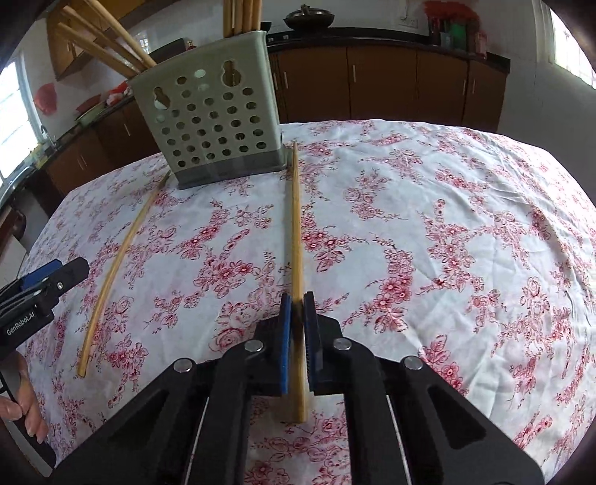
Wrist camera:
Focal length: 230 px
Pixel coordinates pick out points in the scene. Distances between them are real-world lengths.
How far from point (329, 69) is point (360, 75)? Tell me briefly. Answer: Point (360, 75) and point (329, 69) are 18.1 centimeters apart.
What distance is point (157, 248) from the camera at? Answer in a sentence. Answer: From the viewpoint of this photo, point (157, 248) is 18.1 centimeters away.
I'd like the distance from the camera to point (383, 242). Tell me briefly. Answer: Along the camera's viewing axis, point (383, 242) is 15.4 centimeters out.
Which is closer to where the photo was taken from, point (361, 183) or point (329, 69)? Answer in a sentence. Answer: Looking at point (361, 183) and point (329, 69), what sits nearer the lens is point (361, 183).
